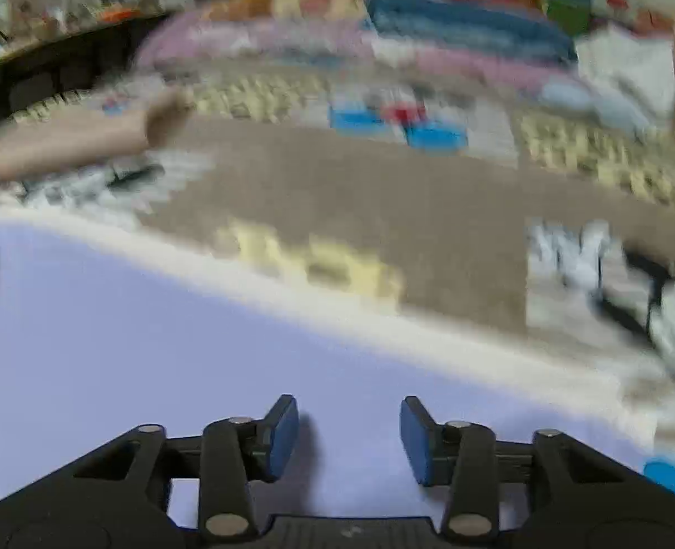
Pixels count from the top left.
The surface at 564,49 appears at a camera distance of 84.2 cm.
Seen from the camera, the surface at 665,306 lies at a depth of 24.4 cm.
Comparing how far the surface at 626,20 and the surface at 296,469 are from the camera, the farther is the surface at 626,20.
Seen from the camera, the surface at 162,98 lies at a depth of 46.7 cm.
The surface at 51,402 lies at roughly 16.3 cm from the camera.
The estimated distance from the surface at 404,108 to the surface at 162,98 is 34.7 cm.
